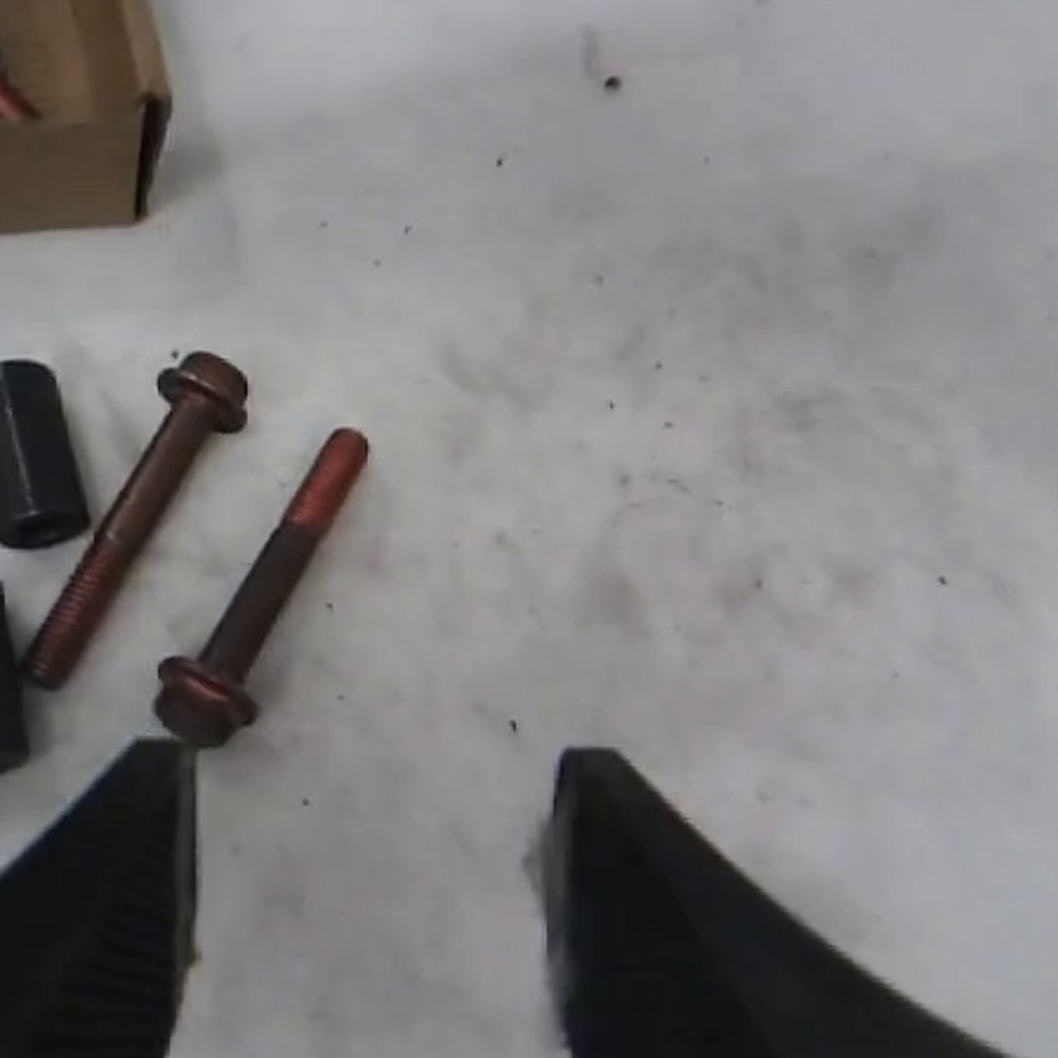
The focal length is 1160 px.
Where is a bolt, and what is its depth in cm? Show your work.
Position in the image: (203, 389)
Edge pixels: (24, 656), (227, 364)
Apparent size = sqrt((227 - 24)^2 + (656 - 364)^2) = 356 px
Actual size: about 6.9 cm
Distance = focal length * actual size / apparent size = 1160 * 6.9 / 356 = 22.5 cm
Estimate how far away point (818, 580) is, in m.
0.263
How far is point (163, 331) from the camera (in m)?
0.249
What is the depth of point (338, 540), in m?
0.240
